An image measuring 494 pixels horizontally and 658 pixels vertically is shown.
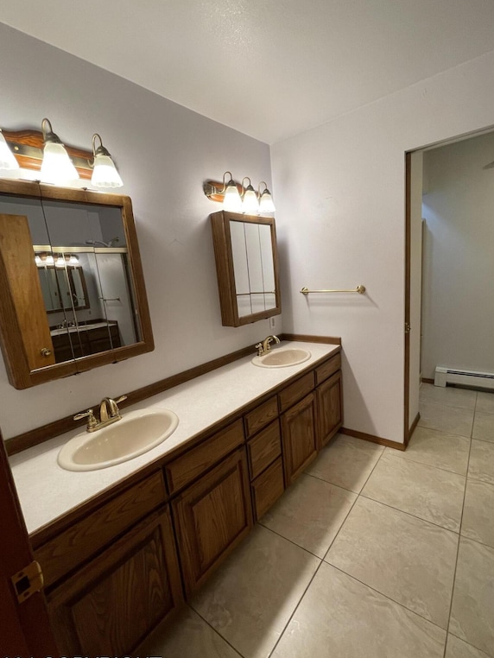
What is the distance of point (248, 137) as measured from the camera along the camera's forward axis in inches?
82.4

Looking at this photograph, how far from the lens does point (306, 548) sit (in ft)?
4.76

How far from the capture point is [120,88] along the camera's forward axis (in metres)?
1.40

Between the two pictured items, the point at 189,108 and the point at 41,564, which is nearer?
the point at 41,564

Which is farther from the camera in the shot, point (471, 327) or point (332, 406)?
point (471, 327)

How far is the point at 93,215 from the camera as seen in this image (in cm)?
129

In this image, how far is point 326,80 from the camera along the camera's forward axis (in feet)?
5.18

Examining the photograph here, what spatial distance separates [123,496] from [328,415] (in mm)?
1580

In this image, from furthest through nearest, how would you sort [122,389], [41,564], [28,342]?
[122,389]
[28,342]
[41,564]

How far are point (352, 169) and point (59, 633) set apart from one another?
8.53 ft

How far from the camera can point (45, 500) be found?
2.80 ft

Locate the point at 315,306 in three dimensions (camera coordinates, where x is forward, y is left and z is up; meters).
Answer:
(2.31, -0.56, 0.18)

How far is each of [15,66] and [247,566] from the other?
2.37 meters

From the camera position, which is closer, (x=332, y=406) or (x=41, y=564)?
(x=41, y=564)

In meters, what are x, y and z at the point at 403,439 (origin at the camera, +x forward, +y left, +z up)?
(2.10, -1.17, -0.82)

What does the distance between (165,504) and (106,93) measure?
71.9 inches

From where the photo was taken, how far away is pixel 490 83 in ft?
4.83

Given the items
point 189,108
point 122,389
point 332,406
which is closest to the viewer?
point 122,389

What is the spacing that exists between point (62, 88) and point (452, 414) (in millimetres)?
3405

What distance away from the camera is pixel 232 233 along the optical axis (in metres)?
1.88

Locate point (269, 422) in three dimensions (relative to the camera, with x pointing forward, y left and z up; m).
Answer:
(1.53, -0.12, -0.51)

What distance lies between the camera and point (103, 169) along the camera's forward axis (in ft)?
4.07

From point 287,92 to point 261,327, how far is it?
1505 millimetres
